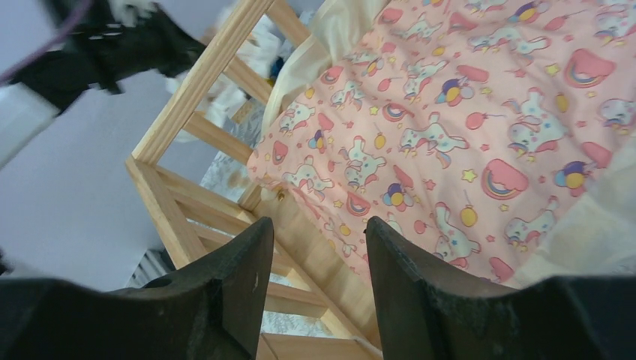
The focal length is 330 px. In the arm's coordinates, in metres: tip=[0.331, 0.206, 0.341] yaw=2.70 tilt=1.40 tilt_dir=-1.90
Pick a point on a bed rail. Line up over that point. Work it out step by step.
Bed rail: at (195, 239)
Going straight down, the gripper lands at: (417, 277)
Gap right in the image ≈ -0.164 m
Gap up in the image ≈ 0.036 m
Image right, in the arm's axes = (cos(yaw), sin(yaw)) = (cos(2.70), sin(2.70)) = (-0.904, 0.427)
Image up, in the arm's axes = (-sin(yaw), cos(yaw)) = (-0.427, -0.904)
Move = gap right × image right + gap up × image up = -0.164 × (-0.904, 0.427) + 0.036 × (-0.427, -0.904) = (0.133, -0.103) m
Target = tip + move = (0.331, 0.206) + (0.133, -0.103) = (0.464, 0.103) m
Distance to move = √(0.133² + (-0.103)²) = 0.168 m
Already lined up (within 0.02 m)? 0.168 ≥ 0.02, so no
